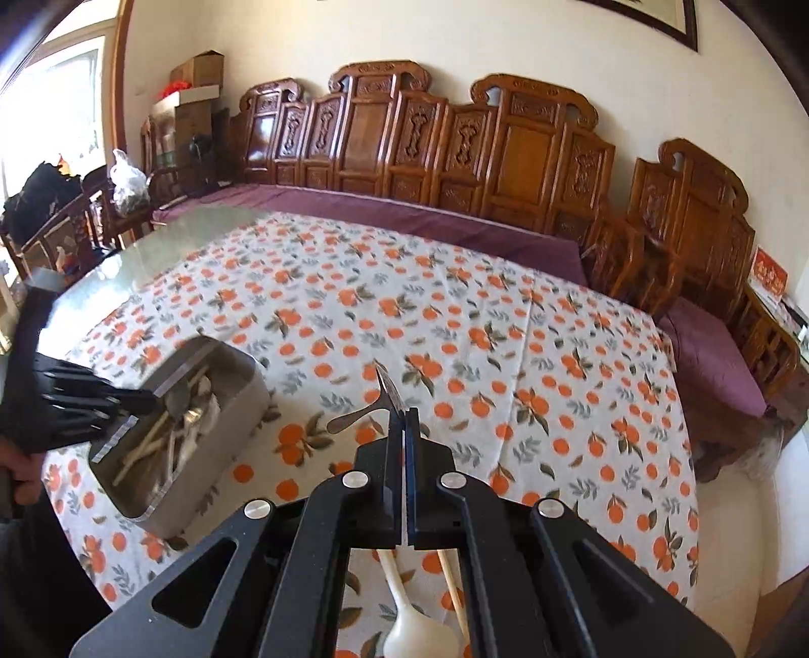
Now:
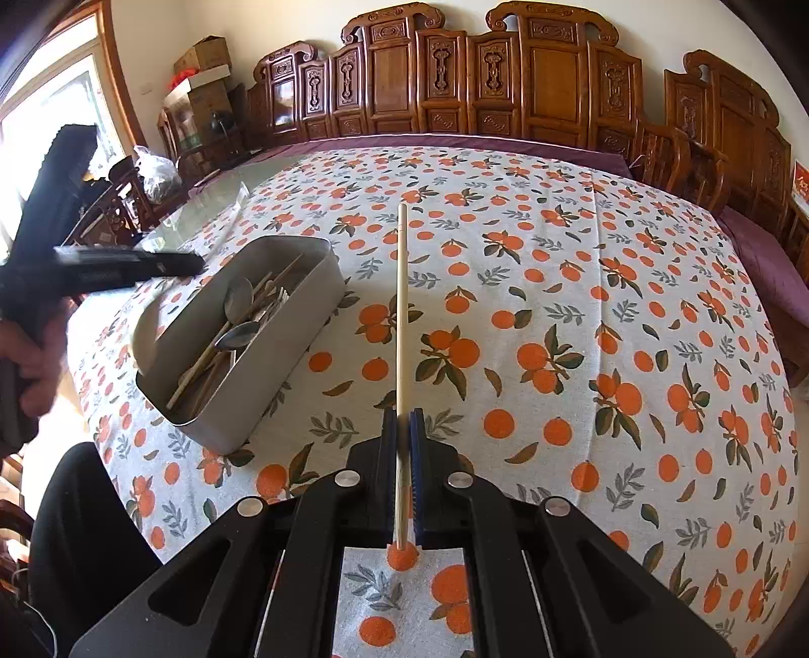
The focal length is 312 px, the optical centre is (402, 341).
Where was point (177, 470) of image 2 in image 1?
[123, 541]
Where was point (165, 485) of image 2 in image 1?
[113, 550]
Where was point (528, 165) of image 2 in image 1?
[471, 265]
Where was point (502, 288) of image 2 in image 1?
hidden
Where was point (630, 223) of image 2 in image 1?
[559, 343]
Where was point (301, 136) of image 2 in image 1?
[270, 178]
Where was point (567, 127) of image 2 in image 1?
[527, 209]
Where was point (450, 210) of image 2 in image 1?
[381, 322]
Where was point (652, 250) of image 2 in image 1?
[574, 376]
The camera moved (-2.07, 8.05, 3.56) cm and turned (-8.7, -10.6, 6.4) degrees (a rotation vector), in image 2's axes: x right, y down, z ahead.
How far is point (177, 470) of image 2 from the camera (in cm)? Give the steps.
Same point in image 1: (123, 541)
Lens distortion: too large to triangulate
Estimated depth ≈ 19.8 cm
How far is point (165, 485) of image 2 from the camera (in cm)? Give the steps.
Same point in image 1: (113, 550)
Lens distortion: too large to triangulate
Estimated depth ≈ 18.9 cm
